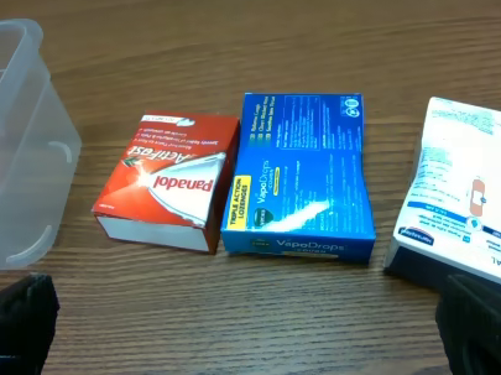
> right or left: where does the red box at x=168, y=181 have to go to get to the blue box at x=299, y=177?
Right
> To keep away from the white box at x=496, y=202, should the gripper head left or head right?
Left
> Would the fingertips undershoot the level of the white box at x=496, y=202 were the gripper moved 22 centimeters forward along its axis? (Y/N)
N
> Will the fingertips go beyond the red box at x=168, y=181 if the gripper is pushed forward 7 centimeters? (Y/N)
N
